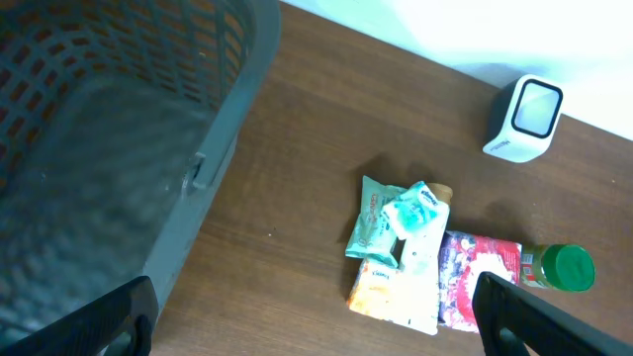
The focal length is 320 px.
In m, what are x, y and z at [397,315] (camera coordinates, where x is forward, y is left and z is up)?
(0.453, -0.113, -0.194)

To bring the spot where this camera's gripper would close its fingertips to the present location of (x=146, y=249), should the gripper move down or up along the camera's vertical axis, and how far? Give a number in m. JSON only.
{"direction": "down", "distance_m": 0.058}

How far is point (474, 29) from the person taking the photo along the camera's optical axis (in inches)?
19.89

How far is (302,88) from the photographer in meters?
0.53

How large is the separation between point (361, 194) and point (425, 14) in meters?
0.30

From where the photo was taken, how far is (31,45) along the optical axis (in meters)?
0.34

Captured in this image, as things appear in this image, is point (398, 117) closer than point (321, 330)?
No

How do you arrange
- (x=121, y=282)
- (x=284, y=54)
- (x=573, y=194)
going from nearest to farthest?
(x=121, y=282) → (x=284, y=54) → (x=573, y=194)

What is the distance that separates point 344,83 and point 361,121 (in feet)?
0.24

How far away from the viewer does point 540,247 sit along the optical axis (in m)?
0.49

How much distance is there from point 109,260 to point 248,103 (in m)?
0.32

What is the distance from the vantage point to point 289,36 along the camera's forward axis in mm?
549

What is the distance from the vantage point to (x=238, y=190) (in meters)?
0.48

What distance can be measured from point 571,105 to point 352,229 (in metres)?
0.49

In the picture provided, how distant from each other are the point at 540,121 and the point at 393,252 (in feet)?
1.07

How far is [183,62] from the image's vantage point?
0.38m

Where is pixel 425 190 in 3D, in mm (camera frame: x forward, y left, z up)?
(458, -155, -17)

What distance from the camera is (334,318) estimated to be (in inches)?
18.22

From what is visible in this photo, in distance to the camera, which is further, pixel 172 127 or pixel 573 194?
pixel 573 194

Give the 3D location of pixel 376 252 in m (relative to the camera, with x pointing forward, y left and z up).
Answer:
(0.458, -0.084, -0.106)

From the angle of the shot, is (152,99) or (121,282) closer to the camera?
(121,282)

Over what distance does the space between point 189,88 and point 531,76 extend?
20.57 inches

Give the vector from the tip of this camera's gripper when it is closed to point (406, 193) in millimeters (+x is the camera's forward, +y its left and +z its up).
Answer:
(363, -128, 13)

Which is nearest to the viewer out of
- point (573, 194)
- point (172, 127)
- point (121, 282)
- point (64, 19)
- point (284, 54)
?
point (64, 19)

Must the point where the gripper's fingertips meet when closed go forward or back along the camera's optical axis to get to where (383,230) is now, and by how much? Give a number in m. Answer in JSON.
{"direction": "forward", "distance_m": 0.364}

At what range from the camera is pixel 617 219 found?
591 millimetres

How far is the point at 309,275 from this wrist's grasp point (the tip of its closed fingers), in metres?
0.39
